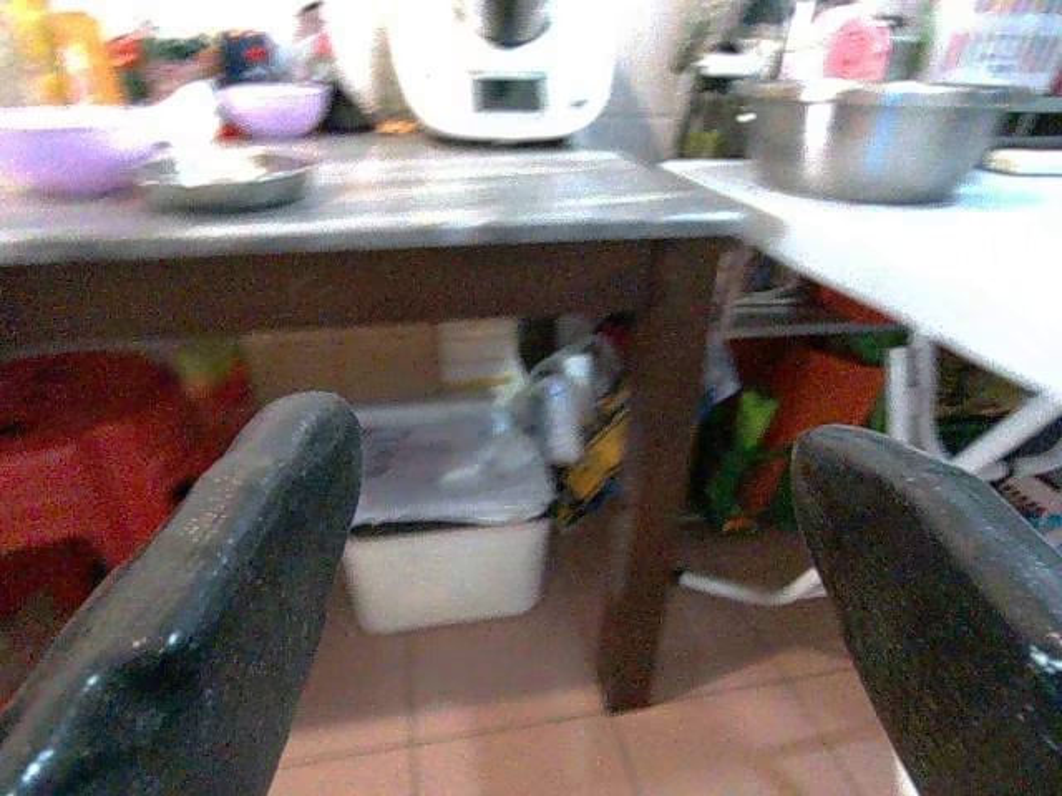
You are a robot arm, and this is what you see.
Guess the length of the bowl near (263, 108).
It's 140 mm long.

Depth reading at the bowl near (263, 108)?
The bowl near (263, 108) sits about 903 mm away.

